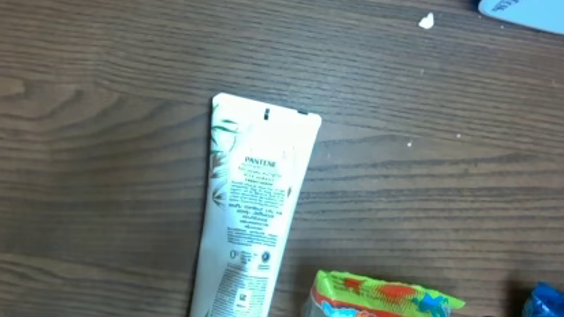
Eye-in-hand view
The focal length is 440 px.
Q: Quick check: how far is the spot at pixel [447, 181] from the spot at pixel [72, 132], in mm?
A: 277 mm
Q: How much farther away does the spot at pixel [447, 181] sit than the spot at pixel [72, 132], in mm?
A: 48 mm
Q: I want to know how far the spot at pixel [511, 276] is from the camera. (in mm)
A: 357 mm
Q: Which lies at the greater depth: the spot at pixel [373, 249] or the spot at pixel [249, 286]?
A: the spot at pixel [373, 249]
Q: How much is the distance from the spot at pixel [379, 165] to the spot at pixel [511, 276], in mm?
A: 137 mm
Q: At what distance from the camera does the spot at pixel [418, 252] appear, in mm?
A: 344 mm
